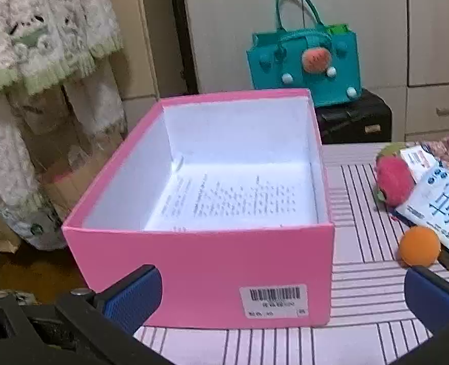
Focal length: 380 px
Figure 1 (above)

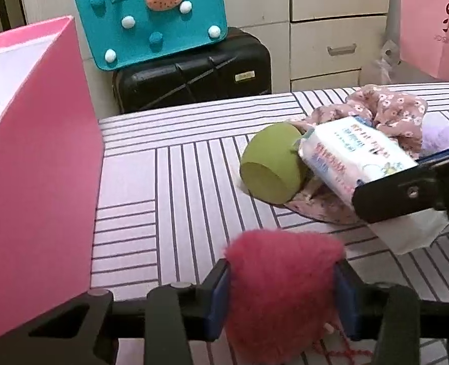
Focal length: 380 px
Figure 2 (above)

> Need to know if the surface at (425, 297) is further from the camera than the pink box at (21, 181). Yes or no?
yes
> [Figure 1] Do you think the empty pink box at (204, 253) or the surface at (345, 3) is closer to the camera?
The closer one is the empty pink box at (204, 253).
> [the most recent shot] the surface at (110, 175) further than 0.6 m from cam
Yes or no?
no
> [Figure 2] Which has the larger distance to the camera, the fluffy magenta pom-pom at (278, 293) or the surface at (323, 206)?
It's the surface at (323, 206).
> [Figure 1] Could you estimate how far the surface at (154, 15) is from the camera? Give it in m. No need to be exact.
About 1.20 m from the camera.
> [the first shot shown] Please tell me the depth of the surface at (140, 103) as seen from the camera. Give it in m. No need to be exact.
Roughly 1.31 m from the viewpoint.
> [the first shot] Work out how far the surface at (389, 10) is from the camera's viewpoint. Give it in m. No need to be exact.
Roughly 1.01 m.
